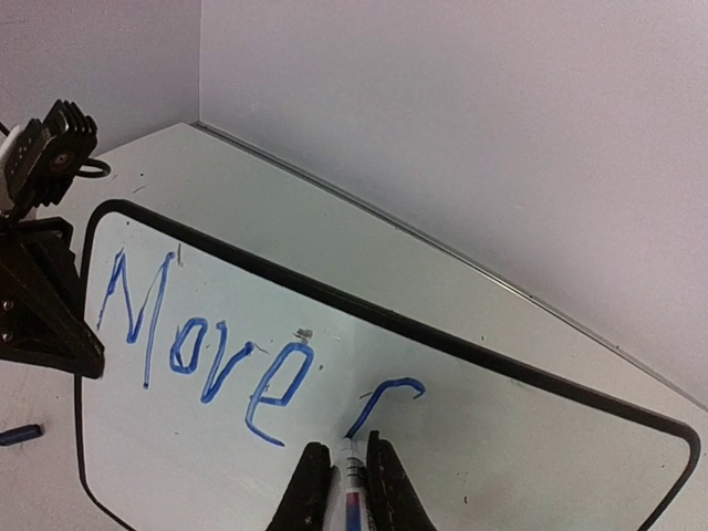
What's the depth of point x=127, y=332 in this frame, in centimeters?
16 cm
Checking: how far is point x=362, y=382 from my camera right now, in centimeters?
14 cm
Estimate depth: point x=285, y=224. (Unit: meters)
0.48 m
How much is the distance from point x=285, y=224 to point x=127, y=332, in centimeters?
33 cm
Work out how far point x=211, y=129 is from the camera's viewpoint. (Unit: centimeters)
70 cm
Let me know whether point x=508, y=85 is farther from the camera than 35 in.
no
